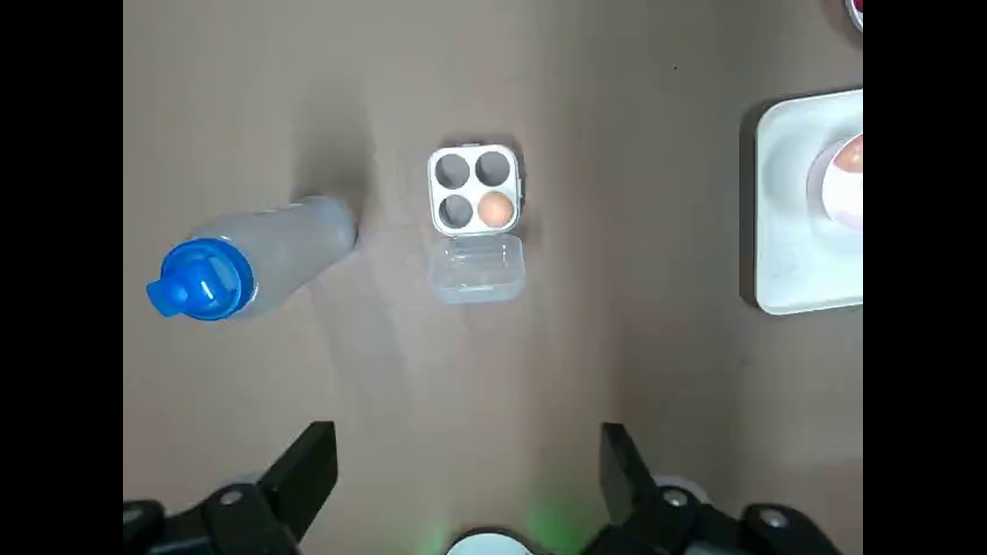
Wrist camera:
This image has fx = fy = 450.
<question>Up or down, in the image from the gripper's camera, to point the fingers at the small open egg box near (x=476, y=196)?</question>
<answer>Up.</answer>
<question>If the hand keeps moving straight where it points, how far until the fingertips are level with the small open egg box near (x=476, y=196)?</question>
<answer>38.3 cm.</answer>
